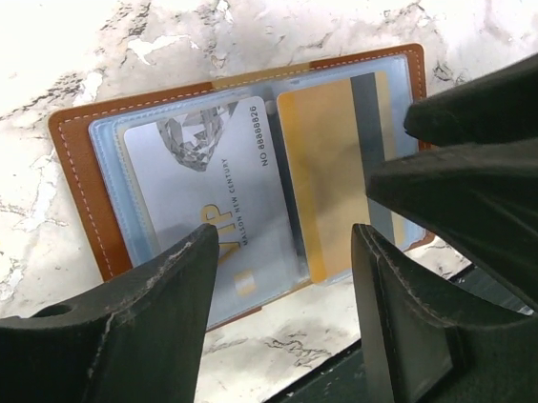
In the camera's image, would moving the gold-yellow credit card located at column 337, row 124 straight to the left head it toward the pale VIP card located at column 202, row 151?
yes
If the wrist camera were aimed at the gold-yellow credit card located at column 337, row 124, which way should it pan to aim at the pale VIP card located at column 202, row 151, left or right?
left
